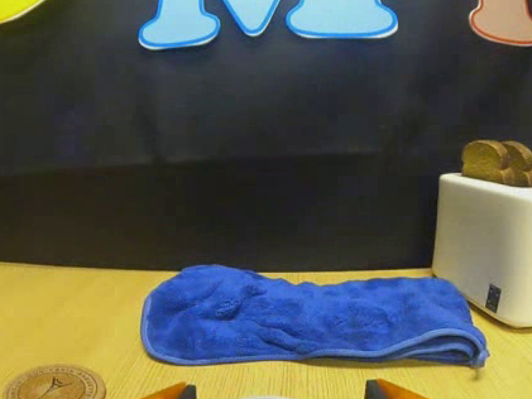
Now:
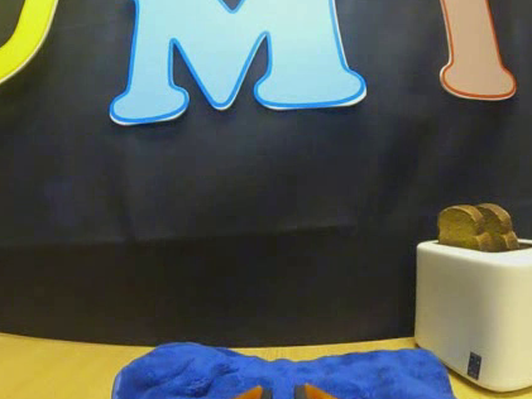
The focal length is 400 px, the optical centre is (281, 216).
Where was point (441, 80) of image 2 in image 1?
[470, 22]
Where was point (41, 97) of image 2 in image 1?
[65, 27]
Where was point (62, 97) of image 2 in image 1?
[87, 26]
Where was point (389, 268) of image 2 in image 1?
[410, 199]
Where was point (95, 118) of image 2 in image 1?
[122, 43]
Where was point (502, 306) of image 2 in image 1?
[523, 240]
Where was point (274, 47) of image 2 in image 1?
out of view
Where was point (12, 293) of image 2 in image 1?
[32, 223]
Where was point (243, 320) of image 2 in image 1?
[265, 244]
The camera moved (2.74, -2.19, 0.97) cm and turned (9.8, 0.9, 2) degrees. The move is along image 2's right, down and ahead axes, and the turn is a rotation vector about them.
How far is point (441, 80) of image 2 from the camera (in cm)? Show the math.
Match in image 1: (470, 22)
Lens distortion: too large to triangulate
Depth: about 57.3 cm
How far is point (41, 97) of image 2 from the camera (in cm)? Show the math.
Match in image 1: (65, 27)
Lens distortion: too large to triangulate
Depth: about 53.4 cm
